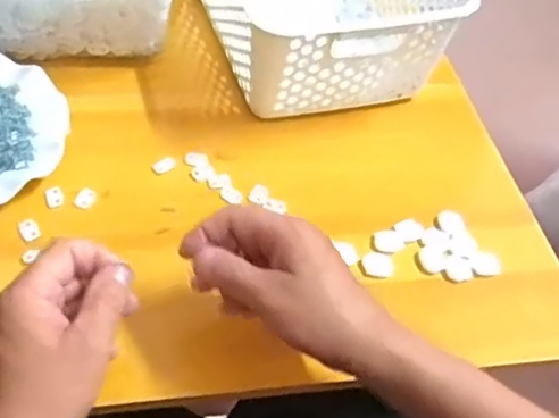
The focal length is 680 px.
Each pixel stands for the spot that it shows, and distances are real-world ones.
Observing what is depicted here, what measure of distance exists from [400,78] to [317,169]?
118 mm

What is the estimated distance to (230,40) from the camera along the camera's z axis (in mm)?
642

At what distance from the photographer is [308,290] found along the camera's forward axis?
39.7 centimetres

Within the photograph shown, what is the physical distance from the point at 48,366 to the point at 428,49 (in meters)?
0.426

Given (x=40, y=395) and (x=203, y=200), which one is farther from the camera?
(x=203, y=200)

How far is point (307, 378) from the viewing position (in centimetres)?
48.2

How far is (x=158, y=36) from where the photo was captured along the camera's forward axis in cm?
62.5

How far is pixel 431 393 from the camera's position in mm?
390

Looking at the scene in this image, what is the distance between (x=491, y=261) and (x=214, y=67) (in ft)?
1.018

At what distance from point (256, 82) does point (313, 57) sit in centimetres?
5.9

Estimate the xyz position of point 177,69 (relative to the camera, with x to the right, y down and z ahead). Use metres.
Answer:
(-0.100, -0.136, 0.654)

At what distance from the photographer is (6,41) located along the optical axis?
1.980ft

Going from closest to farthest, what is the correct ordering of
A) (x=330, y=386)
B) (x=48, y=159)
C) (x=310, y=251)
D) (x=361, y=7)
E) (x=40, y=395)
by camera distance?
(x=40, y=395), (x=310, y=251), (x=330, y=386), (x=48, y=159), (x=361, y=7)

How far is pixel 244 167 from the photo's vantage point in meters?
0.590

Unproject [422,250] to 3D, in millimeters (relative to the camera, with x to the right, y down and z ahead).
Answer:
(112, 32, 554)

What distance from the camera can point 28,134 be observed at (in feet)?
1.810

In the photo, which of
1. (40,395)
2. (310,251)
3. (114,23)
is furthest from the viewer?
(114,23)

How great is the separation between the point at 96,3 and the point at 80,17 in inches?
0.85

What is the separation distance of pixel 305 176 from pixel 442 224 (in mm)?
121

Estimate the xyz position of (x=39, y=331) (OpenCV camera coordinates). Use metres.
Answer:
(-0.129, 0.066, 0.358)

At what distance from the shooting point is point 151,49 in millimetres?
634

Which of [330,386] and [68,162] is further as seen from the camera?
[68,162]
